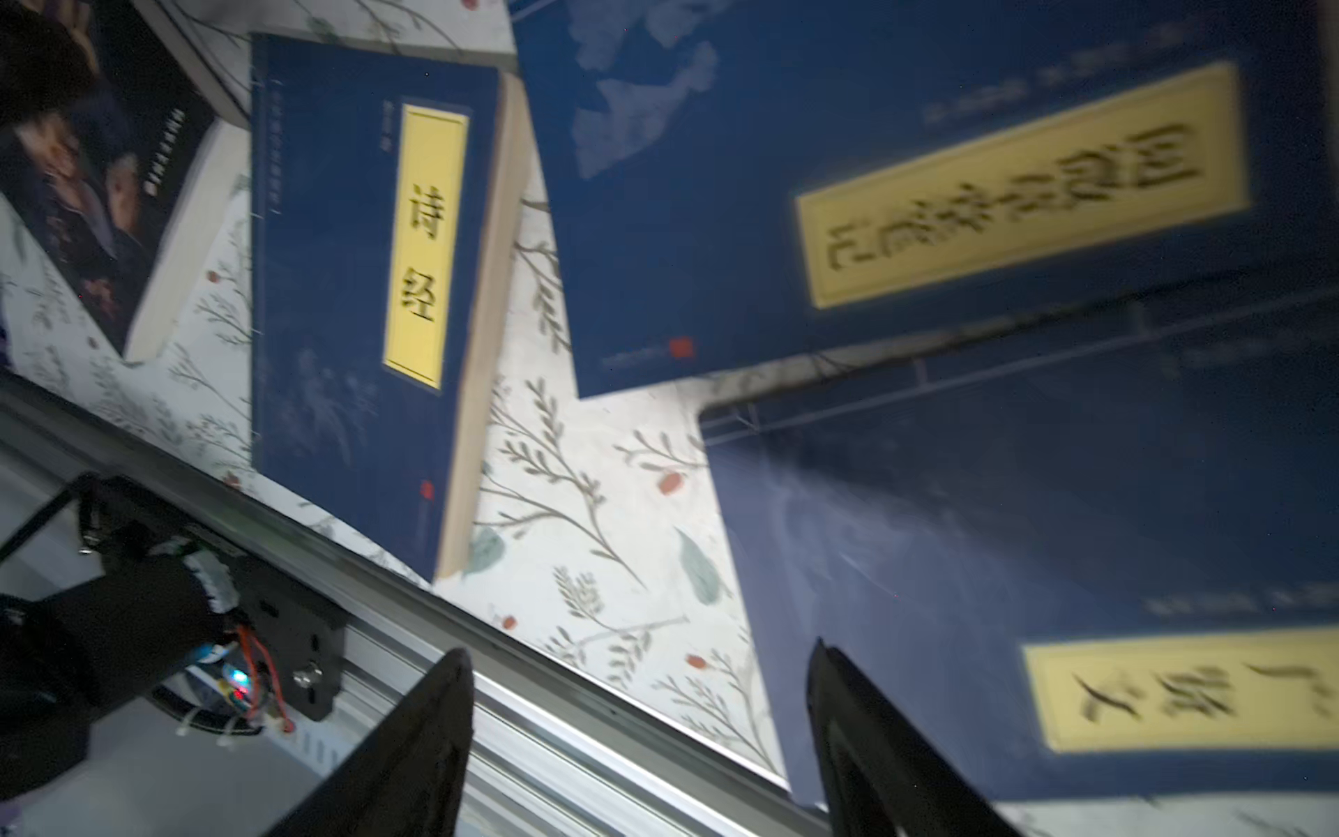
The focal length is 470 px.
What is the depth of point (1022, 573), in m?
0.136
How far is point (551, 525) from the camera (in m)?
0.196
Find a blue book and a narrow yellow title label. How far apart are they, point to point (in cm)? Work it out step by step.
Blue book: at (388, 141), depth ≈ 17.3 cm
Narrow yellow title label: at (434, 132), depth ≈ 16.4 cm
Gap across the image ≈ 2.1 cm
Depth gap = 17.3 - 16.4 = 0.9 cm
Distance = √(gap across the image² + depth gap²) = √(2.1² + 0.9²) = 2.3 cm
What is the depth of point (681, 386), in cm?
17.0
